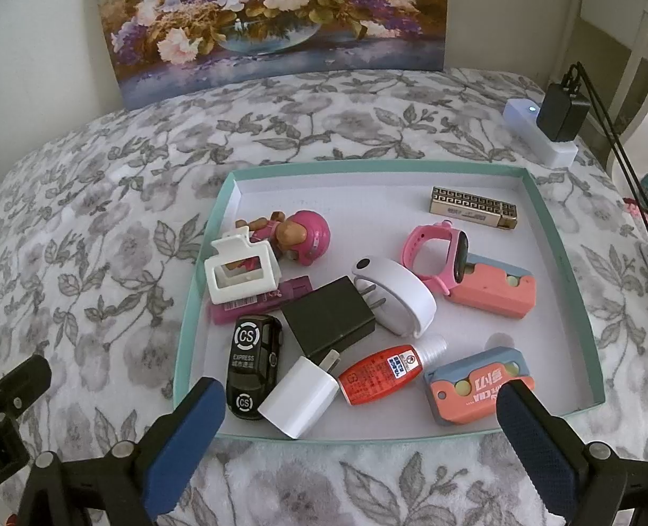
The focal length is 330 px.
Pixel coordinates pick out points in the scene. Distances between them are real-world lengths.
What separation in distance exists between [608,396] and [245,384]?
280mm

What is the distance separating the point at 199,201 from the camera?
0.330 meters

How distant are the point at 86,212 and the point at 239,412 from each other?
0.362 meters

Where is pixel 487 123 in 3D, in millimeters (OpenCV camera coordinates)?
(211, -190, 365)

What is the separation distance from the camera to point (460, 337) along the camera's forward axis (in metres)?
0.217

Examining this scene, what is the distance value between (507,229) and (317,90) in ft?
1.104

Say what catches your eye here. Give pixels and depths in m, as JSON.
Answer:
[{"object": "red glue bottle", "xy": [387, 372], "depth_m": 0.191}, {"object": "black toy car", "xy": [252, 359], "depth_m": 0.197}, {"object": "small gold box", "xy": [472, 208], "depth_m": 0.264}, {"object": "pink doll", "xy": [299, 234], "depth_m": 0.236}, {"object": "purple flat stick", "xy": [259, 301], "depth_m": 0.239}, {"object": "white charger", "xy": [302, 396], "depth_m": 0.169}]

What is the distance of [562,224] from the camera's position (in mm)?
267

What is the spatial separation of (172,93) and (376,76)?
1.202 ft

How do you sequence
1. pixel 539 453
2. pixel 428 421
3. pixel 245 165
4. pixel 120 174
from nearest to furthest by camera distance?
pixel 539 453 → pixel 428 421 → pixel 245 165 → pixel 120 174

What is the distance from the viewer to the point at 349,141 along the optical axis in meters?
0.356

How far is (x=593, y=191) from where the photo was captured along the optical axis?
0.290 meters

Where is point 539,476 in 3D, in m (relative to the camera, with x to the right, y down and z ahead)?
(0.057, 0.058, 0.060)

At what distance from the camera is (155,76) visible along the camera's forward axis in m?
0.474

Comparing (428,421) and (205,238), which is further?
(205,238)

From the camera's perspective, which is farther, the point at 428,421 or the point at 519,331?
the point at 519,331

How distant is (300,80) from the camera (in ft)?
1.530

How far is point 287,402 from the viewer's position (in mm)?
168
